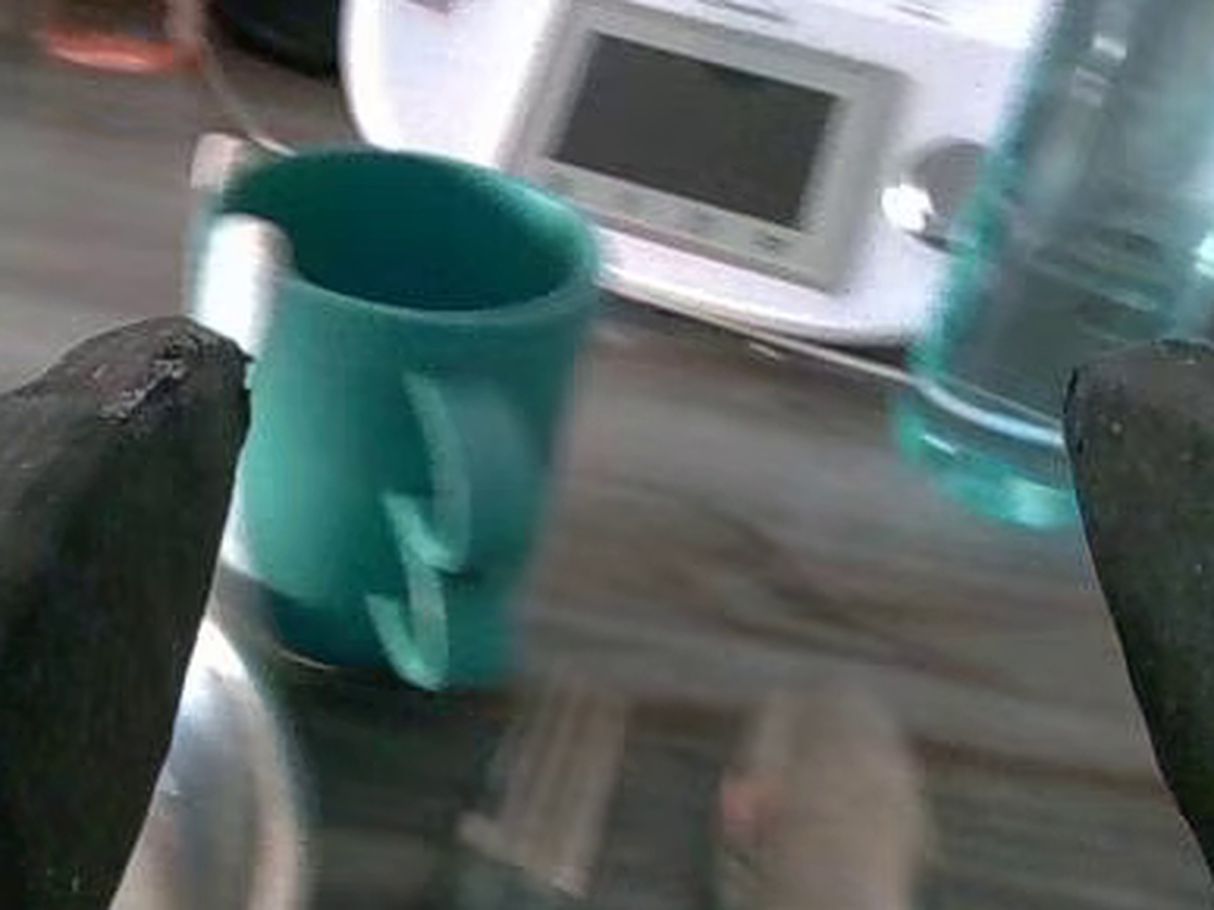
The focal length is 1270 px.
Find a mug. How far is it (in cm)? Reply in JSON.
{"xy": [415, 396], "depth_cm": 21.8}
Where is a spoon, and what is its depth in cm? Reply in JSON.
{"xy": [826, 861], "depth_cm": 22.7}
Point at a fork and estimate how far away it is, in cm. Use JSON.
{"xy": [531, 829], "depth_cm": 23.5}
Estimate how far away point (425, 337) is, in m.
0.22
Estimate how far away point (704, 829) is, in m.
0.24
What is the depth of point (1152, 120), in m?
0.32
